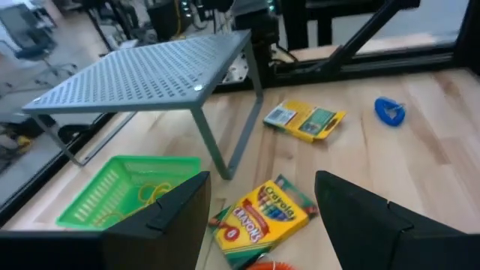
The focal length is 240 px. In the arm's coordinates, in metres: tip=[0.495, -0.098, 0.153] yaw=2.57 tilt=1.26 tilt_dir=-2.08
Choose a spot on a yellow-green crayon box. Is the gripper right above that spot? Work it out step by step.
Yellow-green crayon box: pixel (257, 222)
Spot straight below the gripper: below the picture
Gap right in the picture ≈ -0.029 m
Gap up in the picture ≈ 0.081 m
Picture right, in the arm's axes = (cos(yaw), sin(yaw)) = (cos(2.57), sin(2.57)) = (-0.841, 0.541)
Picture up, in the arm's axes = (-sin(yaw), cos(yaw)) = (-0.541, -0.841)
Move = gap right · picture right + gap up · picture up = -0.029 · (-0.841, 0.541) + 0.081 · (-0.541, -0.841) = (-0.019, -0.084) m
New position = tip + move = (0.495, -0.098) + (-0.019, -0.084) = (0.476, -0.182) m
Length of the move = √((-0.019)² + (-0.084)²) = 0.086 m
Lined up (within 0.02 m)? 0.086 ≥ 0.02, so no
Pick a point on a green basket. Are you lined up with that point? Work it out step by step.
Green basket: pixel (129, 173)
Spot straight below the gripper: below the picture
Gap right in the picture ≈ -0.216 m
Gap up in the picture ≈ 0.179 m
Picture right, in the arm's axes = (cos(yaw), sin(yaw)) = (cos(2.57), sin(2.57)) = (-0.841, 0.541)
Picture up, in the arm's axes = (-sin(yaw), cos(yaw)) = (-0.541, -0.841)
Move = gap right · picture right + gap up · picture up = -0.216 · (-0.841, 0.541) + 0.179 · (-0.541, -0.841) = (0.085, -0.267) m
New position = tip + move = (0.495, -0.098) + (0.085, -0.267) = (0.580, -0.365) m
Length of the move = √(0.085² + (-0.267)²) = 0.280 m
Lined up (within 0.02 m)? 0.280 ≥ 0.02, so no
